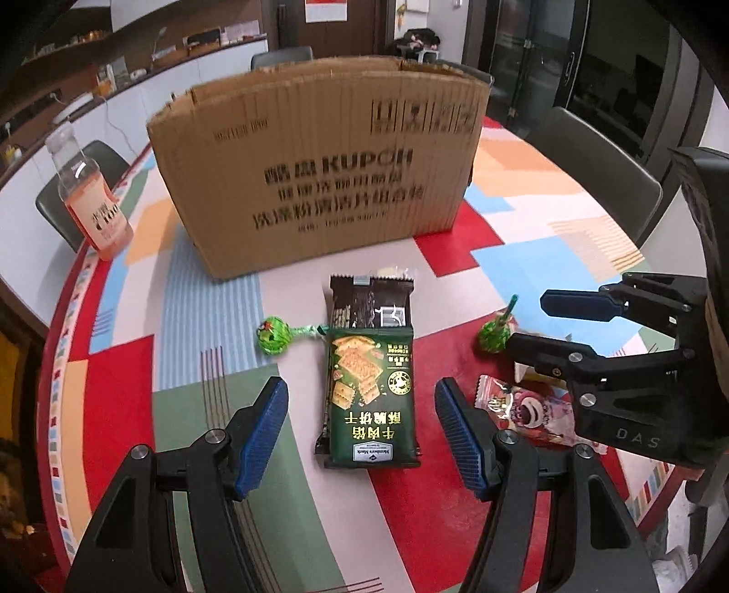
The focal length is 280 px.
Question: how far the dark packet at pixel x=369, y=304 from the tablecloth at pixel x=523, y=256
Answer: ~18.1 cm

Question: the camera and the dark packet at pixel x=369, y=304 more than 30 cm apart? True or false?
Answer: false

Question: So which is further, the cardboard box at pixel x=319, y=169 or the tablecloth at pixel x=523, y=256?
Answer: the tablecloth

Question: Which has the lower depth value, the green cracker packet at pixel x=371, y=392 or the point at x=520, y=129?
Answer: the green cracker packet at pixel x=371, y=392

Question: am i right that the point at x=445, y=499 is further from camera than the point at x=329, y=315
True or false?
Answer: false

